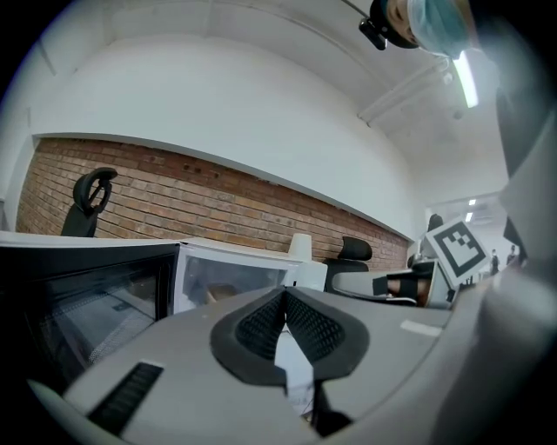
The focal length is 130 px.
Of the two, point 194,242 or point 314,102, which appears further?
point 314,102

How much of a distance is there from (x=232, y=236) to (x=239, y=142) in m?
0.559

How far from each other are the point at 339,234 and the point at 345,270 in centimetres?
32.1

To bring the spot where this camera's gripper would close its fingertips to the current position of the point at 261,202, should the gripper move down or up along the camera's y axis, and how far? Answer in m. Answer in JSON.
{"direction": "up", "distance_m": 0.183}

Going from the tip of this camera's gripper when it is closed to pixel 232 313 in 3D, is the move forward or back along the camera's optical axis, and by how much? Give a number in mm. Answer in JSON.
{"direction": "back", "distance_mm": 46}

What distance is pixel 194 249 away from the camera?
28.3 centimetres

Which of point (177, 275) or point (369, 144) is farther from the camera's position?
point (369, 144)

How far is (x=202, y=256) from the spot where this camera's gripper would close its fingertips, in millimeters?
270

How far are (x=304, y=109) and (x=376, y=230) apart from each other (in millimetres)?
1496

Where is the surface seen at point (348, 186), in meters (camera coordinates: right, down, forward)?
(0.568, -0.298, 1.008)

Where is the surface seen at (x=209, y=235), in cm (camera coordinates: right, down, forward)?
(-40.7, 8.1, 69.5)

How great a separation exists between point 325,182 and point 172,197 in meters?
0.991

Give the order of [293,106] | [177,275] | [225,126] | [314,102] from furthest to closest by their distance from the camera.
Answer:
[314,102]
[293,106]
[225,126]
[177,275]

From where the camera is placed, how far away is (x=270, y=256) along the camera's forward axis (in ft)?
1.173

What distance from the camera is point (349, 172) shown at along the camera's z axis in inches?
40.78

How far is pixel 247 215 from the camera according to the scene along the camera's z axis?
79.7 cm

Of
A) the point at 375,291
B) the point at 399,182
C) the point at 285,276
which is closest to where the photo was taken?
the point at 375,291

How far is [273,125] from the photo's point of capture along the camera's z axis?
777 mm

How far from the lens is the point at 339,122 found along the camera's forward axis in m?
1.107

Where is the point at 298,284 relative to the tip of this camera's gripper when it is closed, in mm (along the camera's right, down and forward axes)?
(47, 136, 261)

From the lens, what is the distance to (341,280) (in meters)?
0.140

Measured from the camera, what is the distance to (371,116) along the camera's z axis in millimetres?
1329

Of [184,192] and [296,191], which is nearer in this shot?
[184,192]

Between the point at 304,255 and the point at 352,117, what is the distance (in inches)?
69.20

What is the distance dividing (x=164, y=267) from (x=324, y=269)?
0.417m

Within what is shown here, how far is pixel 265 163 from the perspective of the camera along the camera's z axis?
0.725 meters

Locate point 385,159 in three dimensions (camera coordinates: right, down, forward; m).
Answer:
(1.449, -0.869, 1.437)
